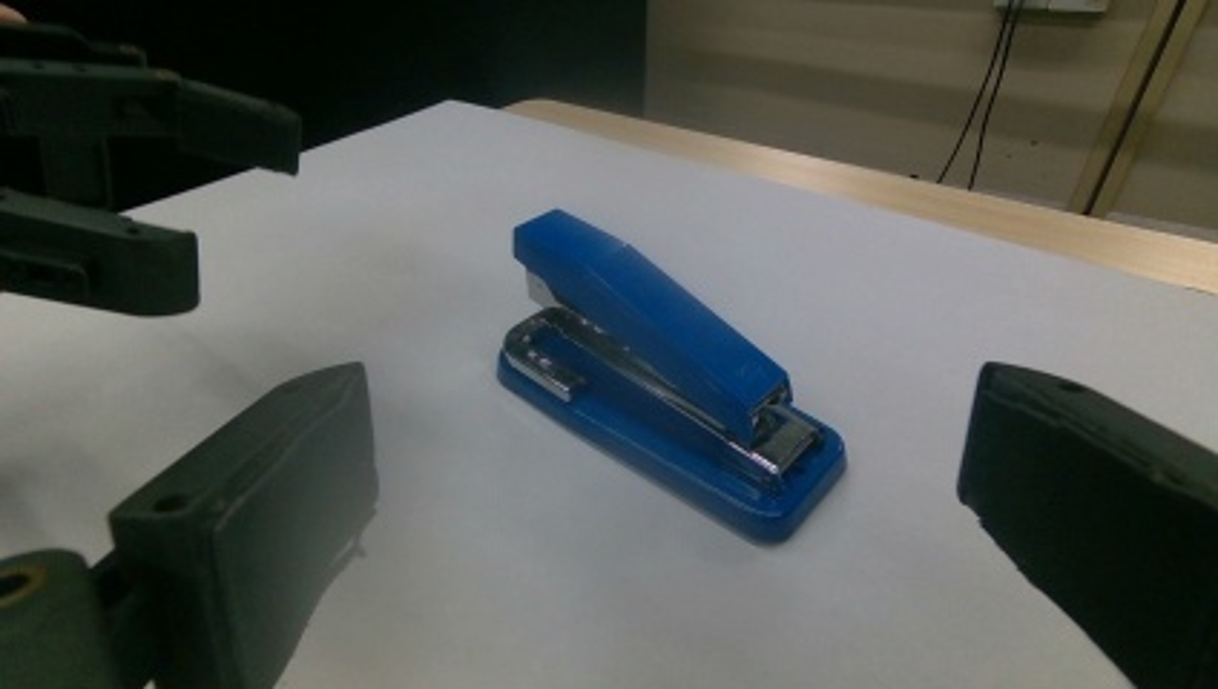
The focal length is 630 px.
The blue stapler less wide than 3 cm? Yes or no?
no
Okay, and how long is the blue stapler?
13.0 cm
Checking: how far is the blue stapler from my camera right now?
22.1 cm
